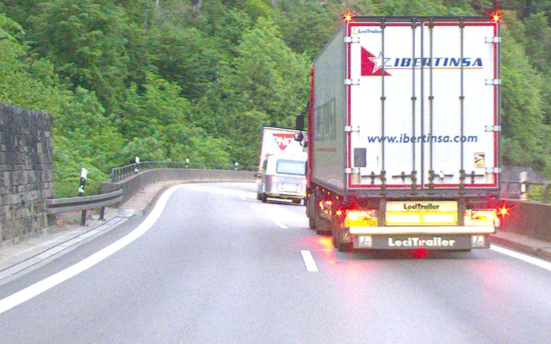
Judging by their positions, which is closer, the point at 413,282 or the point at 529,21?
the point at 413,282

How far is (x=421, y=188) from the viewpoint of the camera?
28176mm

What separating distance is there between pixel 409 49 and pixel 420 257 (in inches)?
154

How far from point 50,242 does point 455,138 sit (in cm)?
899

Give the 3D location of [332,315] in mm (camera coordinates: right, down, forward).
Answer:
(598, 1507, 18979)

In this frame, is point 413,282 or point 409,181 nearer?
point 413,282

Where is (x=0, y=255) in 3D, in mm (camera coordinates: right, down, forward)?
(-4323, 1311, 28583)

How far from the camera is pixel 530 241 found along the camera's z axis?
33976 mm

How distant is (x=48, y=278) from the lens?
24.9 metres

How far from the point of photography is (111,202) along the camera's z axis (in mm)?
43800

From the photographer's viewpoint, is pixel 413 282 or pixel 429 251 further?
pixel 429 251

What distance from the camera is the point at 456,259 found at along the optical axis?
2935 cm

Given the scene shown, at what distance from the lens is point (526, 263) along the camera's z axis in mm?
28228

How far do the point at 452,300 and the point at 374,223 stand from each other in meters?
7.61

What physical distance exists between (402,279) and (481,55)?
5.04m

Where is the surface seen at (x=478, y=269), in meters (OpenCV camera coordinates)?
(3.05, 1.47, 27.02)

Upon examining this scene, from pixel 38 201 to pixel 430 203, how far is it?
8.52 meters

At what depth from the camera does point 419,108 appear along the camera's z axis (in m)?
28.2

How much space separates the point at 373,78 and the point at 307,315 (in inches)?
380

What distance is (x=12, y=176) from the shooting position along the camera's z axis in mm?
30348

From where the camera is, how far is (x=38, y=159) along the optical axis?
33852 millimetres
